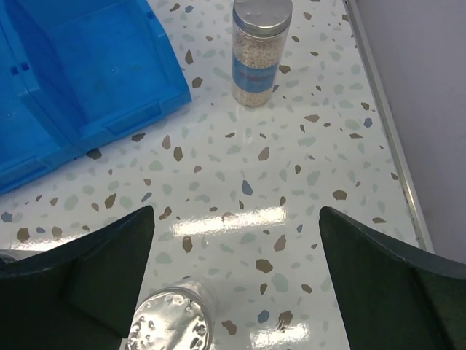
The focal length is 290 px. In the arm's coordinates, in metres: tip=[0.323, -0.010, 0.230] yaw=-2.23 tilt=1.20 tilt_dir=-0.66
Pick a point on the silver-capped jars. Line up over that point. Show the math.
Silver-capped jars: pixel (173, 324)
Where the gripper would land: (235, 250)
Offset right in the picture ≈ -0.041 m
Offset up in the picture ≈ -0.062 m
Picture right, in the arm's axes = (cos(yaw), sin(yaw)) = (cos(-2.23), sin(-2.23)) = (-0.612, -0.790)
Picture up, in the arm's axes = (-sin(yaw), cos(yaw)) = (0.790, -0.612)
Move = offset right × picture right + offset up × picture up = -0.041 × (-0.612, -0.790) + (-0.062) × (0.790, -0.612) = (-0.024, 0.070) m
New position = tip + move = (0.323, -0.010) + (-0.024, 0.070) = (0.299, 0.060) m
Distance to move = √((-0.024)² + 0.070²) = 0.074 m
Lined up before the move (within 0.02 m)? 0.074 ≥ 0.02, so no
